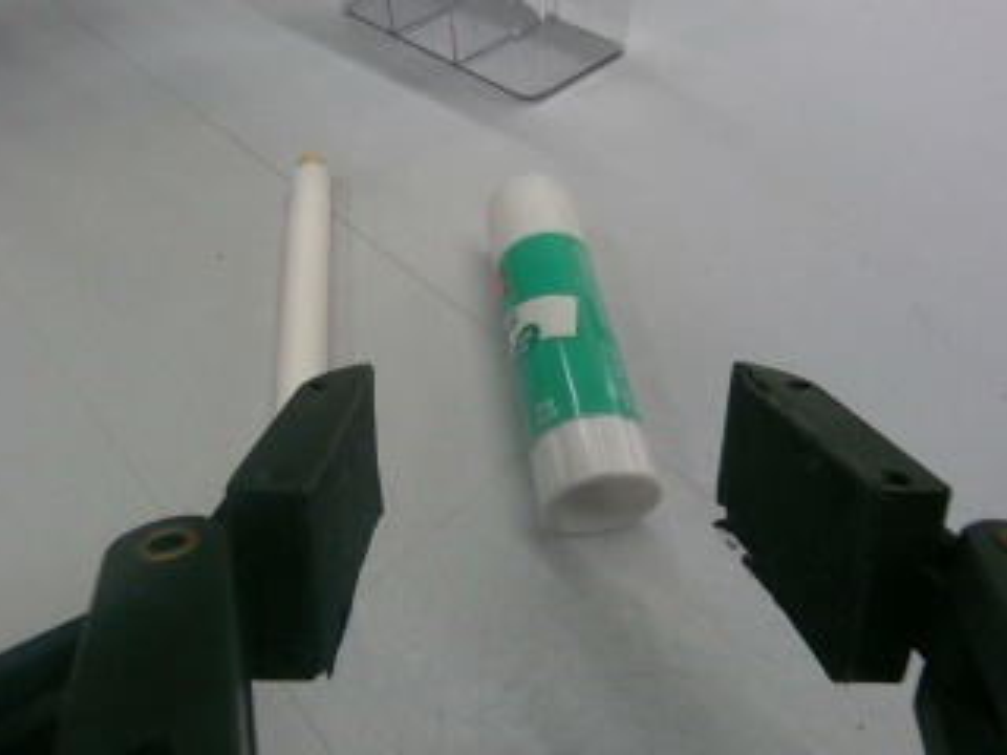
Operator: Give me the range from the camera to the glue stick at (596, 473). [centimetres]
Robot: The depth is 13.1 centimetres.
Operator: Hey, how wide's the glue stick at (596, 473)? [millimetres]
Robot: The glue stick at (596, 473): about 23 millimetres.
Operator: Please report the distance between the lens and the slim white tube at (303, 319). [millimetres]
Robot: Close to 180 millimetres.
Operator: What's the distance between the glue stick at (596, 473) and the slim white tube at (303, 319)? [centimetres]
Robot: Approximately 9.1 centimetres.
